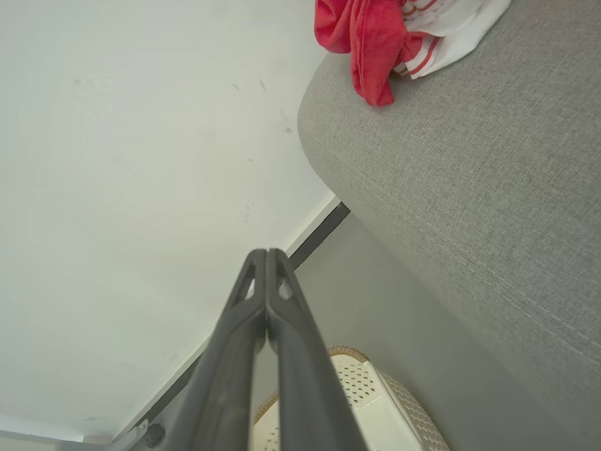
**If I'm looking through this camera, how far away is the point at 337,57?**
Approximately 40.9 cm.

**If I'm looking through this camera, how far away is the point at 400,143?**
Approximately 26.2 cm.

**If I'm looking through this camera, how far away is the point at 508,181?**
Approximately 18.3 cm.

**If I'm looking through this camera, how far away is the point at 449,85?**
Approximately 23.7 cm.

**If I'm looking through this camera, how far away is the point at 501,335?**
Approximately 19.6 cm.

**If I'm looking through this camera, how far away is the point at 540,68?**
Approximately 18.8 cm.

